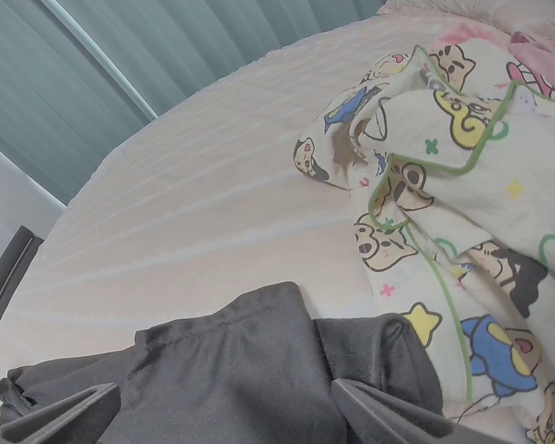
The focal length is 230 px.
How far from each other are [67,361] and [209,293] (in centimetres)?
22.0

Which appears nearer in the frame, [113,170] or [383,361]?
[383,361]

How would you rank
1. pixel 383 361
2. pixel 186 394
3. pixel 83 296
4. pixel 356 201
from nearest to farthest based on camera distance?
pixel 383 361
pixel 186 394
pixel 356 201
pixel 83 296

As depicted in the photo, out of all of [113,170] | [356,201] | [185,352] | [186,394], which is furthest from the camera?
[113,170]

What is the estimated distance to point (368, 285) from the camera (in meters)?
0.138

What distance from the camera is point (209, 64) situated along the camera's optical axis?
1174mm

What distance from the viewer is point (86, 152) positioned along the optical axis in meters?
1.462

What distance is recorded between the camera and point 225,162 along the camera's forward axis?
13.08 inches

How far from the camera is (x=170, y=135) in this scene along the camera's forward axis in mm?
623

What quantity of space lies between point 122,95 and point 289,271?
1.674 meters

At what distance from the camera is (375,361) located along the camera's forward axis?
0.094m

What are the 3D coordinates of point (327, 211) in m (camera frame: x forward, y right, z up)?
(0.192, 0.040, 0.008)

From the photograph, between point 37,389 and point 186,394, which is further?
point 37,389

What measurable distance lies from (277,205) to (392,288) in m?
0.128

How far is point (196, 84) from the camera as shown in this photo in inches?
49.19

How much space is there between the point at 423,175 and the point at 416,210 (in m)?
0.027

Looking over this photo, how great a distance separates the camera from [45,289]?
0.367 meters

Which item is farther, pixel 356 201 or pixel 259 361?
pixel 356 201

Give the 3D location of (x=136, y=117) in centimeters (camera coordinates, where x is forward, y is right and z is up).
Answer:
(134.9, -89.5, 75.0)

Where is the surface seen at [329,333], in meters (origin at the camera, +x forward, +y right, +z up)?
(0.115, 0.030, -0.057)

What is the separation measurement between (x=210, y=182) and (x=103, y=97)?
5.159ft

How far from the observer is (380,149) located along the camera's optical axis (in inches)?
5.49

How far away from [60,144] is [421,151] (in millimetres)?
2245
